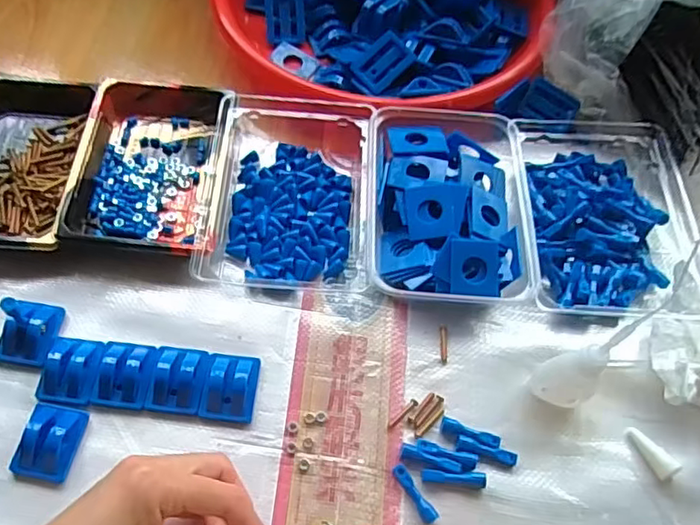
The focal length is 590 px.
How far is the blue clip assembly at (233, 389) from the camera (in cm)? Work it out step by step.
Endpoints: (235, 356), (224, 423)
Real size ~ 4.3 cm
Size in pixels = sqrt((235 - 224)**2 + (423 - 356)**2) = 68 px
Depth = focal length * real size / size in pixels = 590 * 4.3 / 68 = 37.3 cm
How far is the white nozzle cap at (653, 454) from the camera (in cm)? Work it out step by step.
Endpoints: (626, 428), (675, 477)
Real size ~ 4.2 cm
Size in pixels = sqrt((675 - 626)**2 + (477 - 428)**2) = 69 px
Depth = focal length * real size / size in pixels = 590 * 4.2 / 69 = 35.9 cm
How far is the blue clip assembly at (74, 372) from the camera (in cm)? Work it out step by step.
Endpoints: (77, 339), (63, 404)
Real size ~ 4.3 cm
Size in pixels = sqrt((77 - 63)**2 + (404 - 339)**2) = 66 px
Depth = focal length * real size / size in pixels = 590 * 4.3 / 66 = 38.4 cm
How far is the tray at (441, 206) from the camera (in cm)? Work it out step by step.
Endpoints: (452, 112), (452, 302)
Real size ~ 13.8 cm
Size in pixels = 302 - 112 = 190 px
Depth = focal length * real size / size in pixels = 590 * 13.8 / 190 = 42.9 cm
